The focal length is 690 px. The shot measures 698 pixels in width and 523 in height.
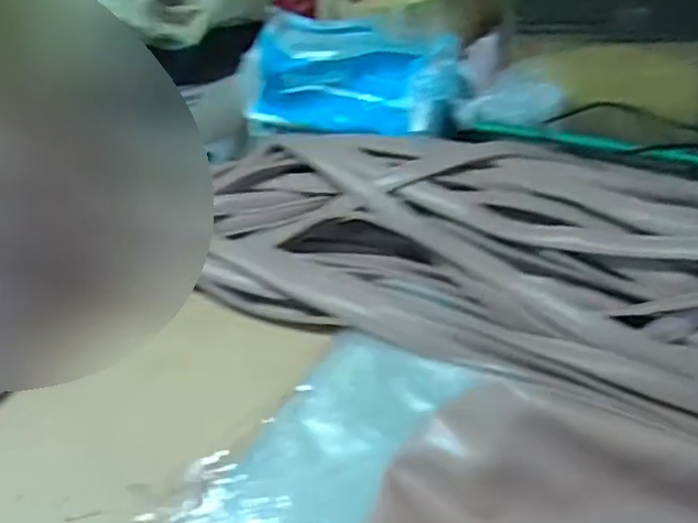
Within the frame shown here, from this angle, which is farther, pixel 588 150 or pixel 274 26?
pixel 274 26

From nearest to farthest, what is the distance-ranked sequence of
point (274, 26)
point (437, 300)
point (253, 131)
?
point (437, 300), point (274, 26), point (253, 131)

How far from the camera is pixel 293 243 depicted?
0.641 m

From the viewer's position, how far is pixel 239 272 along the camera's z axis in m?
0.631

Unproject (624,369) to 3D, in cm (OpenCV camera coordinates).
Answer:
(19.5, 7.6, 49.0)

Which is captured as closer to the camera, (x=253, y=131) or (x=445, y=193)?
(x=445, y=193)

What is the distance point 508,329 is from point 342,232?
7.01 inches

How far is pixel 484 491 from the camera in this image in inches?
14.89

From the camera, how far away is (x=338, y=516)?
0.446 metres

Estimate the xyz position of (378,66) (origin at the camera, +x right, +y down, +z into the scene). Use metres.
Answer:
(0.030, -0.200, 0.710)

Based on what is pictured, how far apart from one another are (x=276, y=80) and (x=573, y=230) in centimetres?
34.7

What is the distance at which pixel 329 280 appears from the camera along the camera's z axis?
0.613m

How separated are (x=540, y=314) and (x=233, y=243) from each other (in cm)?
28.7

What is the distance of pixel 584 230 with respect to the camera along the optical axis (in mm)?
554

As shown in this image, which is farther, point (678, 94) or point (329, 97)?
point (329, 97)

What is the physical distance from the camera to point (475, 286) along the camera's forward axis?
21.97 inches

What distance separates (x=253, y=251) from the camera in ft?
2.109

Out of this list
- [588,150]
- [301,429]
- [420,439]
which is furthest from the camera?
[588,150]

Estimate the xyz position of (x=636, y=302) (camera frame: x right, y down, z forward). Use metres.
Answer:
(0.216, 0.031, 0.520)

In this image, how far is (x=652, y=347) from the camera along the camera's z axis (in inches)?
19.69

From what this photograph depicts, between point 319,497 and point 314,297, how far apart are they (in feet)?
0.634

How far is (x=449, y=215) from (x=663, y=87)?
10.38 inches

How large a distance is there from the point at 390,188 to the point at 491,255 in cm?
10.9
